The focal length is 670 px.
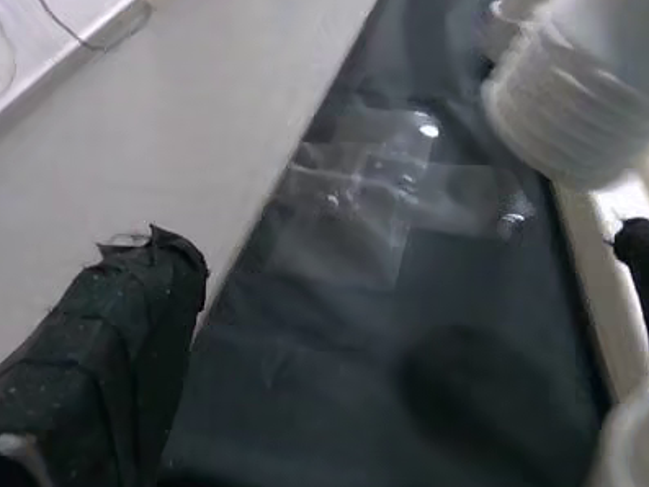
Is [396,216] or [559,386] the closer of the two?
[559,386]

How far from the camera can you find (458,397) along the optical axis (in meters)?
0.225

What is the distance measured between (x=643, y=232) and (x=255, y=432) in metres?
0.150

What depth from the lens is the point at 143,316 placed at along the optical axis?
7.9 cm

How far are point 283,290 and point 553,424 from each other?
0.359 ft

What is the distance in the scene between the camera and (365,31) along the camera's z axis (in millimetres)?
460

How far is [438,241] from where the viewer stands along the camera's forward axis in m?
0.287

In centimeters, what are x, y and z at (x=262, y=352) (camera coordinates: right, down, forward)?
(-2.1, 3.8, 24.0)

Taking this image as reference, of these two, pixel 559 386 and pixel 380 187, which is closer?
pixel 559 386

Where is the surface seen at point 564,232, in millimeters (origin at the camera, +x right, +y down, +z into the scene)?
(107, -4, 291)

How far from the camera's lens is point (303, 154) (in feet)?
1.114

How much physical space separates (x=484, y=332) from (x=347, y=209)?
0.088 meters

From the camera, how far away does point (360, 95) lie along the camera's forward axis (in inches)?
15.23

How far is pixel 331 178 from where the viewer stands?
32.1 centimetres

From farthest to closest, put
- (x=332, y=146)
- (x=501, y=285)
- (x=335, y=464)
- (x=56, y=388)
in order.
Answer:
(x=332, y=146), (x=501, y=285), (x=335, y=464), (x=56, y=388)

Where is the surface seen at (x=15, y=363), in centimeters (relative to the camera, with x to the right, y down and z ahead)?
(-3.0, 1.2, 6.9)

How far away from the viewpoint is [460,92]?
0.391m

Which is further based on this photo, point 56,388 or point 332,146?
point 332,146

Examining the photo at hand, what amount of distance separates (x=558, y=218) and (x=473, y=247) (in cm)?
4.8

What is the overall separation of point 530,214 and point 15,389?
0.878ft

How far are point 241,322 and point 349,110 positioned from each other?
166 millimetres

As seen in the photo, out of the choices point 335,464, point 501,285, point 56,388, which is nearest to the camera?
point 56,388

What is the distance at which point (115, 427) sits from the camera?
72 mm
